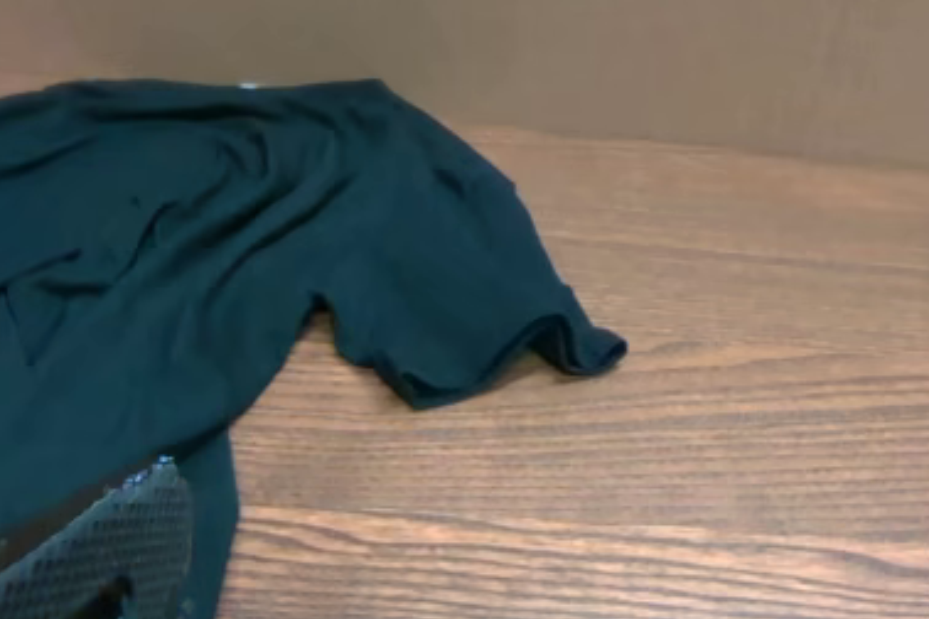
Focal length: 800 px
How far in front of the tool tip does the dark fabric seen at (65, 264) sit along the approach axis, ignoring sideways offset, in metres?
0.251 m ahead.
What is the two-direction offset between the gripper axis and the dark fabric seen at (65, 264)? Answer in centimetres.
The gripper should go 23.7 cm to the left and 10.8 cm down.
